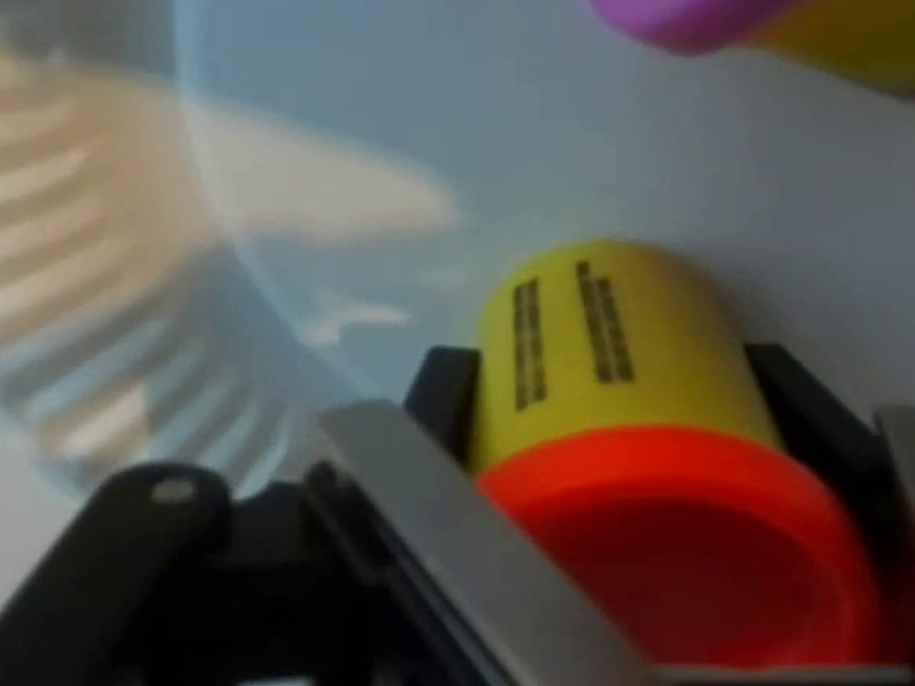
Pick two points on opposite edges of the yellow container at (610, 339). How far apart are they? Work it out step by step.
Actual size ~ 3.2 cm
Edge pixels: (483, 360), (740, 341)
Size in the image = sqrt((740 - 483)**2 + (360 - 341)**2) = 258 px
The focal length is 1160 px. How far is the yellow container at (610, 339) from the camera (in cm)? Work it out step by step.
Depth = focal length * actual size / size in the image = 1160 * 3.2 / 258 = 14.4 cm
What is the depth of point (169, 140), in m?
0.158
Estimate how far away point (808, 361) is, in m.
0.168
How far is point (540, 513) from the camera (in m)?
0.114
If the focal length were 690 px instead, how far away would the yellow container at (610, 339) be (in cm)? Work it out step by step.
Depth = focal length * actual size / size in the image = 690 * 3.2 / 258 = 8.6 cm
